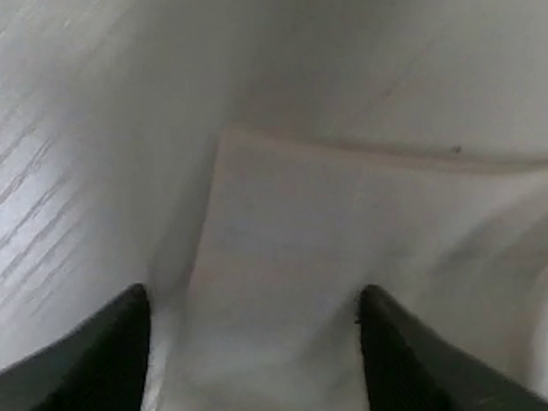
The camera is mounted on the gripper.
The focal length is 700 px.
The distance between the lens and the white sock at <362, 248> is 0.152 meters.
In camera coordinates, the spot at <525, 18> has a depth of 0.145 meters.
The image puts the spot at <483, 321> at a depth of 0.160 meters.
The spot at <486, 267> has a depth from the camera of 0.157 meters.
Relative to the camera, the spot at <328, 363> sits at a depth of 0.157 meters.
